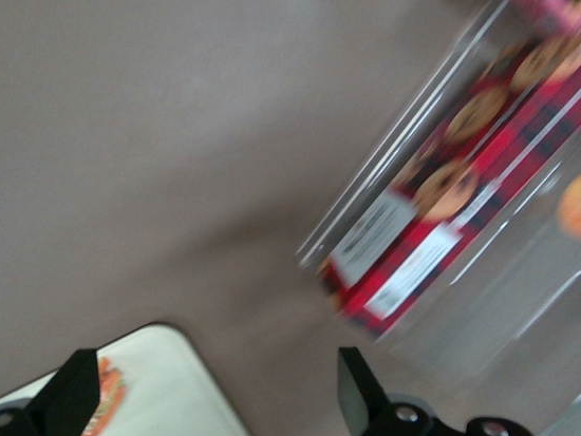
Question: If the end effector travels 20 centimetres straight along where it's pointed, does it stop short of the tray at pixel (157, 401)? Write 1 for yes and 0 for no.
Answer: 1

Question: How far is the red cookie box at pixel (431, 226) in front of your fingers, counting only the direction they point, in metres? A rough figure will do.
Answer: 0.12 metres

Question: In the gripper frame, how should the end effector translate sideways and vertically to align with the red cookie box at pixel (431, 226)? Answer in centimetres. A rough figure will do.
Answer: 13 centimetres right and 3 centimetres up

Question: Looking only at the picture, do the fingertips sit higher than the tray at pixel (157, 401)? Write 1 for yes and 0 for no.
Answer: 1

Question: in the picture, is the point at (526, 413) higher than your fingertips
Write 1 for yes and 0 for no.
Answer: 0

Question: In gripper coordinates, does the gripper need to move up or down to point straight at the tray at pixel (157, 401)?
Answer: down

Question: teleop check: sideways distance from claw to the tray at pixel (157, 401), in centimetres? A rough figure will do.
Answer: 9 centimetres left

